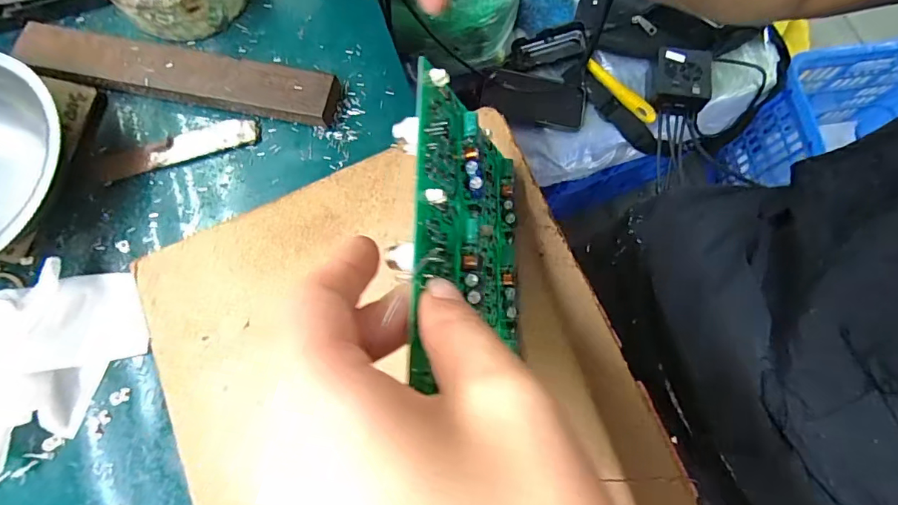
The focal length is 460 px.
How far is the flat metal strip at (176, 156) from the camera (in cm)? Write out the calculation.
Opposite edges: (92, 173), (258, 127)
True span: about 10.4 cm
Apparent span = sqrt((258 - 92)^2 + (173 - 127)^2) = 172 px
Distance from the camera = focal length * true span / apparent span = 460 * 10.4 / 172 = 27.8 cm
